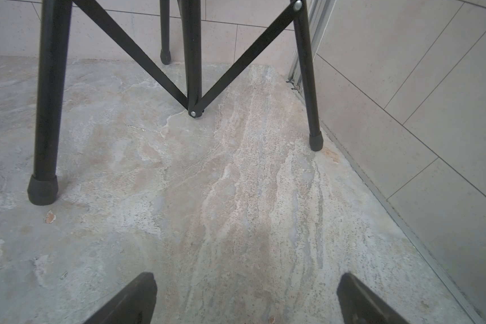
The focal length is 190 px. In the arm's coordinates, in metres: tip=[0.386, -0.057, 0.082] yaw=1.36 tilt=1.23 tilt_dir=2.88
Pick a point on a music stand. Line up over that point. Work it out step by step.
Music stand: at (43, 183)
Going straight down, the gripper lands at: (233, 310)
Offset right in the image ≈ -0.166 m
Offset up in the image ≈ 0.073 m
Image right, in the arm's axes = (cos(yaw), sin(yaw)) = (cos(1.36), sin(1.36)) = (0.209, 0.978)
Image up, in the arm's axes = (-sin(yaw), cos(yaw)) = (-0.978, 0.209)
Move = offset right × image right + offset up × image up = -0.166 × (0.209, 0.978) + 0.073 × (-0.978, 0.209) = (-0.106, -0.147) m
Target = tip + move = (0.386, -0.057) + (-0.106, -0.147) = (0.280, -0.204) m
Length of the move = √((-0.106)² + (-0.147)²) = 0.181 m
Lined up before the move (within 0.02 m)? 0.181 ≥ 0.02, so no
